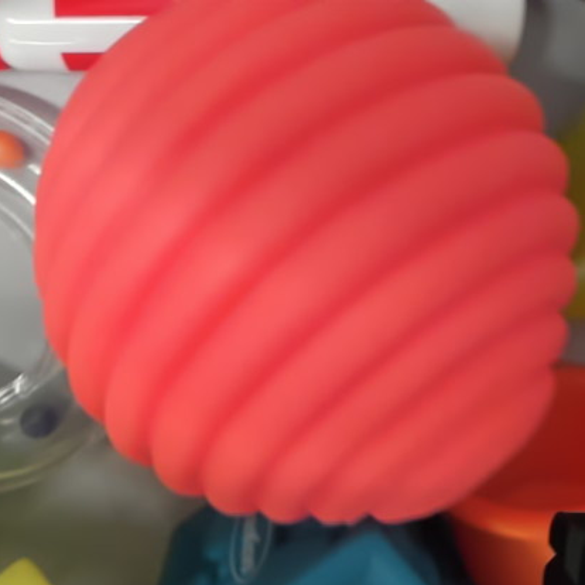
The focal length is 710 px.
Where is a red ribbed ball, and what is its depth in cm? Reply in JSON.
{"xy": [308, 222], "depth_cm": 7.7}
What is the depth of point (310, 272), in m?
0.077
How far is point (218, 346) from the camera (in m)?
0.080
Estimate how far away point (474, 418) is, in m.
0.088
